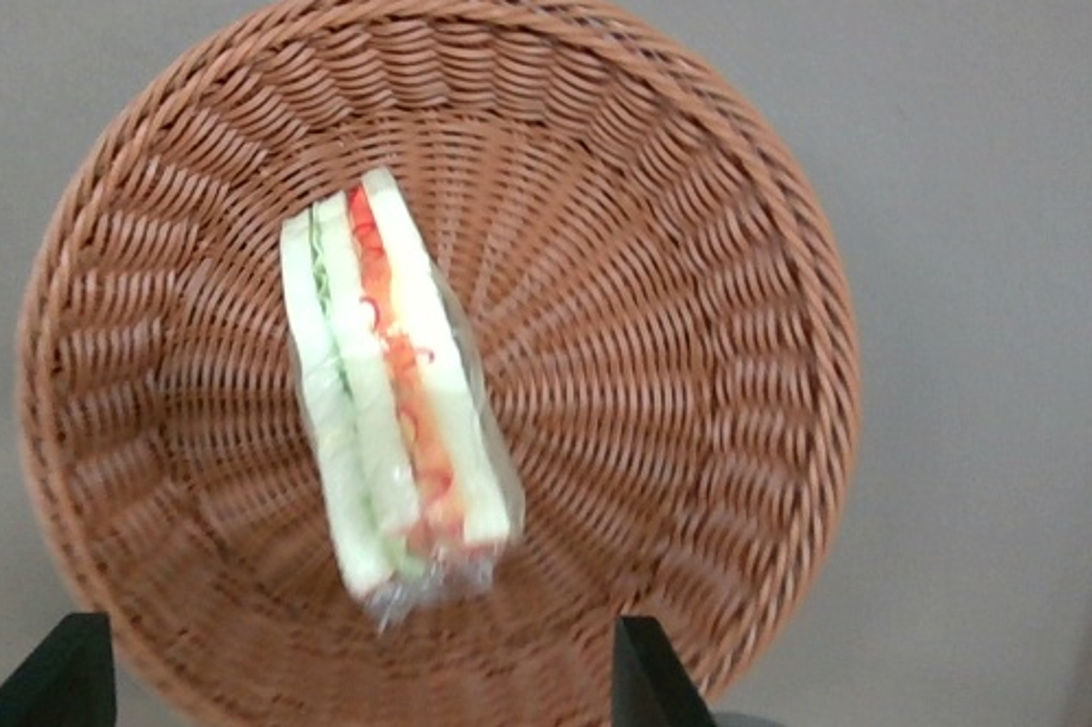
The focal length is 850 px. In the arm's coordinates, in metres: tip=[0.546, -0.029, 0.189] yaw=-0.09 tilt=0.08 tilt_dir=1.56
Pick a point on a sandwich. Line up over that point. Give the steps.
Sandwich: pixel (390, 390)
Where the gripper would land: (387, 536)
Gap right in the image: about 0.001 m
Gap up in the image: about 0.035 m
Image right, in the arm's axes = (cos(yaw), sin(yaw)) = (cos(-0.09), sin(-0.09)) = (0.996, -0.090)
Image up, in the arm's axes = (-sin(yaw), cos(yaw)) = (0.090, 0.996)
Move = gap right * image right + gap up * image up = 0.001 * (0.996, -0.090) + 0.035 * (0.090, 0.996) = (0.004, 0.035) m
Goal = tip + move = (0.546, -0.029) + (0.004, 0.035) = (0.550, 0.006) m
Length of the move = sqrt(0.004^2 + 0.035^2) = 0.035 m
Lined up to begin with (within 0.02 m)? 0.035 >= 0.02, so no
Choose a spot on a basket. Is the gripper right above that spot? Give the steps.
Basket: pixel (690, 215)
Where the gripper would land: (387, 536)
Gap right in the image: about 0.108 m
Gap up in the image: about 0.090 m
Image right, in the arm's axes = (cos(yaw), sin(yaw)) = (cos(-0.09), sin(-0.09)) = (0.996, -0.090)
Image up, in the arm's axes = (-sin(yaw), cos(yaw)) = (0.090, 0.996)
Move = gap right * image right + gap up * image up = 0.108 * (0.996, -0.090) + 0.090 * (0.090, 0.996) = (0.116, 0.080) m
Goal = tip + move = (0.546, -0.029) + (0.116, 0.080) = (0.662, 0.051) m
Length of the move = sqrt(0.116^2 + 0.080^2) = 0.141 m
Lined up (within 0.02 m)? 0.141 >= 0.02, so no
